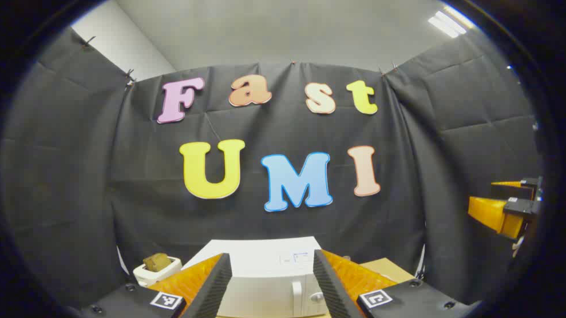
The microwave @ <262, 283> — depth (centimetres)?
39.3 centimetres
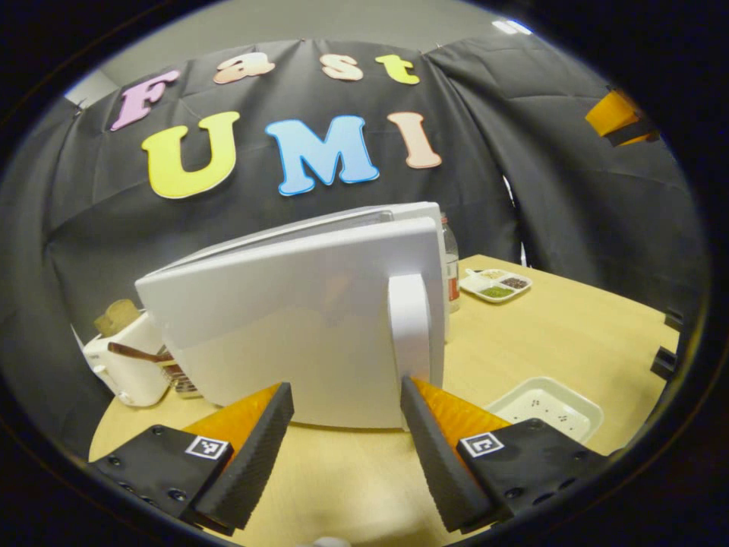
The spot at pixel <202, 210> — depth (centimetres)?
59.3 centimetres
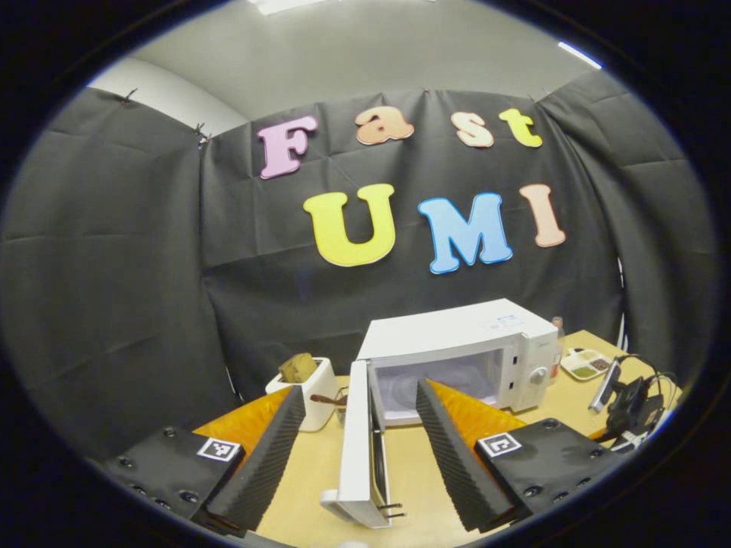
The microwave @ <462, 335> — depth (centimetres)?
49.0 centimetres
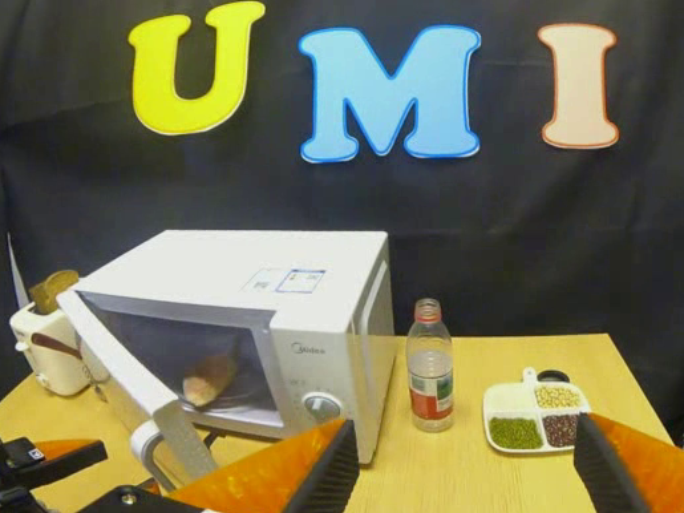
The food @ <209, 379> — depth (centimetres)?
59.3 centimetres
